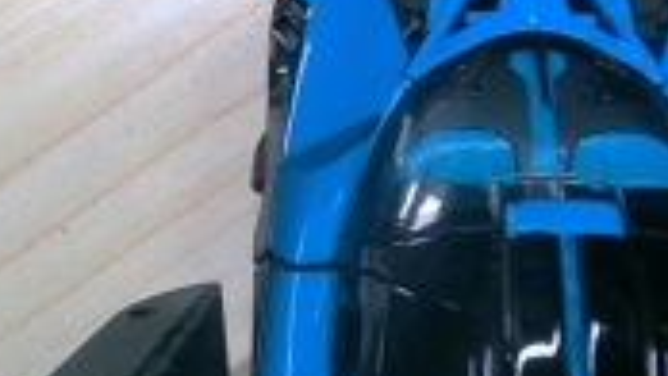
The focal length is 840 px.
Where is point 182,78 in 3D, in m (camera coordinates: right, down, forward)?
(-0.023, -0.017, 0.136)

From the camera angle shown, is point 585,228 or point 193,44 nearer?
point 585,228

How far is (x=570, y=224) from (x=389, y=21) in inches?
1.27

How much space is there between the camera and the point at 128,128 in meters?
0.133

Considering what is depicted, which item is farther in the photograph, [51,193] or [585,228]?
[51,193]

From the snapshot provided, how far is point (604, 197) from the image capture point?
0.261ft

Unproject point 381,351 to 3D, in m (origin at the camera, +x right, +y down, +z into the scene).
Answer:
(0.005, 0.015, 0.077)

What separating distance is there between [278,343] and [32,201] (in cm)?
6.3

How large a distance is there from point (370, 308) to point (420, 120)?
2.1 centimetres

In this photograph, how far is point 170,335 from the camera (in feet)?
0.268

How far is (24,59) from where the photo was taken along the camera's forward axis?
0.461 ft

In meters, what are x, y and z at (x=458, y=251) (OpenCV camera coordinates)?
(0.012, 0.006, 0.079)

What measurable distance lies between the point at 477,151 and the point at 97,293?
0.202 ft

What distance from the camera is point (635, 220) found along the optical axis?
78 mm

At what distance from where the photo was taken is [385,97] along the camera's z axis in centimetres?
9.0

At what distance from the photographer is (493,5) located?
0.310 ft

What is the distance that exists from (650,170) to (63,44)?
0.097 meters

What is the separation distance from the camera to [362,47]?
9.4cm

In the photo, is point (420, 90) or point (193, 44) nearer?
point (420, 90)

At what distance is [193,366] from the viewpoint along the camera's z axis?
3.25 inches

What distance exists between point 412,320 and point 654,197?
2.7 centimetres
